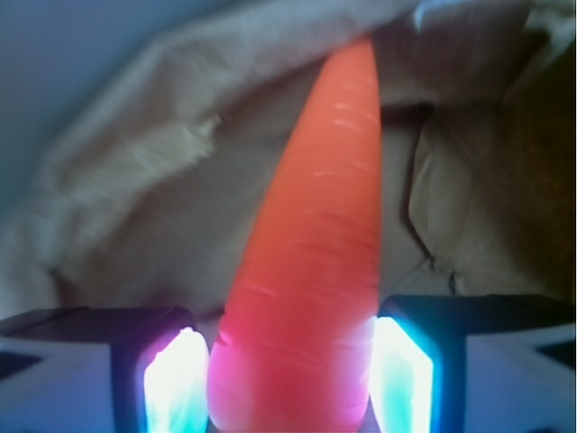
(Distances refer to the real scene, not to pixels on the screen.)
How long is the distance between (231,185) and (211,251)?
35 mm

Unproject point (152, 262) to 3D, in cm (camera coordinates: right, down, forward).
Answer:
(-5.9, 2.0, 14.2)

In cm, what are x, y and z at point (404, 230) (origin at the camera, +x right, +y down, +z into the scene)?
(6.6, 0.5, 15.0)

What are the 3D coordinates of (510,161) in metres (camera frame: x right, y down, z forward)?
(0.116, -0.029, 0.137)

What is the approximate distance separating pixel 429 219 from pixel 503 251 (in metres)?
0.046

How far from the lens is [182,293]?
0.149 metres

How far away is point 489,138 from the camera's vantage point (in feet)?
0.450

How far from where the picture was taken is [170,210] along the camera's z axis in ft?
0.449

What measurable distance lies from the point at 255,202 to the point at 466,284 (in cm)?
11.8

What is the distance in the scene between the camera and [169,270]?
146mm

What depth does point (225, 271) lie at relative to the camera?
0.150 metres

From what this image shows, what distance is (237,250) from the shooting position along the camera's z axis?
151mm

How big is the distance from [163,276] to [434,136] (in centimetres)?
15.0

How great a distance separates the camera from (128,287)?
0.143 metres

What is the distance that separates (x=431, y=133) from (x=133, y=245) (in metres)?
0.153

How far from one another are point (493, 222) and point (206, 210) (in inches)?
5.76

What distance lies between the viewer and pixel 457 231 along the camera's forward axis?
14.9cm

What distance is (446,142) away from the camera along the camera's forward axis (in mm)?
143
